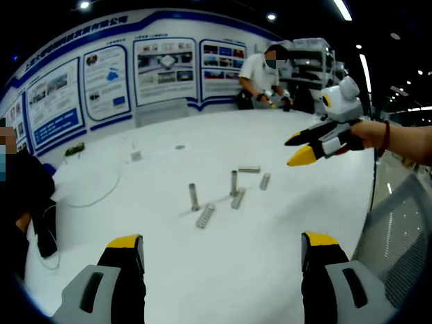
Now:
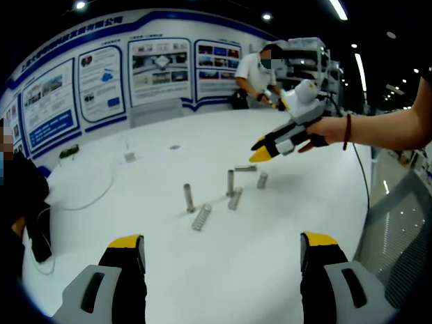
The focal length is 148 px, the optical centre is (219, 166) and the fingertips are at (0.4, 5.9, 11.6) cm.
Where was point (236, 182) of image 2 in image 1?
[239, 182]
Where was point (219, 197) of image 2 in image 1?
[223, 196]
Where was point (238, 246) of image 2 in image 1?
[240, 244]
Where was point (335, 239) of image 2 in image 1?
[336, 239]
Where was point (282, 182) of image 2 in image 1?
[284, 183]
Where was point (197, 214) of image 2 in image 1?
[201, 212]
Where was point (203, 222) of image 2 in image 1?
[207, 220]
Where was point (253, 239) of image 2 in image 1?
[255, 238]
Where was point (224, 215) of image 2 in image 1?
[227, 214]
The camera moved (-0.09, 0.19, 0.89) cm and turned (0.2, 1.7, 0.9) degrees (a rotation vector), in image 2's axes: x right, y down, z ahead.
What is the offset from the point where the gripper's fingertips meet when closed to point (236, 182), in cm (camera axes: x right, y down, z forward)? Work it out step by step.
Same point in image 1: (239, 182)
Lens distortion: small
Without the rotation = (239, 182) rotated by (-0.2, -1.7, -0.9) degrees = (235, 182)
Parallax in x = 235 − 236 = -1 px, too small to triangulate
Depth by eye ≈ 34.2 cm
Right of the camera = (x − centre x) × depth / focal length = (236 − 219) × 34.2 / 148 = 3.9 cm
Down from the camera = (y − centre y) × depth / focal length = (182 − 166) × 34.2 / 148 = 3.7 cm
From the fingertips = (right, down, depth) − fingertips = (3.9, 3.7, 34.2) − (0.4, 5.9, 11.6) = (3.5, -2.2, 22.6) cm
Between the fingers? no
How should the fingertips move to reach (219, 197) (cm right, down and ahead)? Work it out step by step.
Same point in image 1: (223, 196)
Lens distortion: small
Without the rotation = (223, 196) rotated by (-0.2, -1.7, -0.9) degrees = (219, 196)
Parallax in y = 196 − 197 = -1 px, too small to triangulate
Depth by eye ≈ 29.6 cm
Right of the camera = (x − centre x) × depth / focal length = (219 − 219) × 29.6 / 148 = 0.0 cm
Down from the camera = (y − centre y) × depth / focal length = (197 − 166) × 29.6 / 148 = 6.2 cm
From the fingertips = (right, down, depth) − fingertips = (0.0, 6.2, 29.6) − (0.4, 5.9, 11.6) = (-0.4, 0.3, 18.0) cm
Between the fingers? no
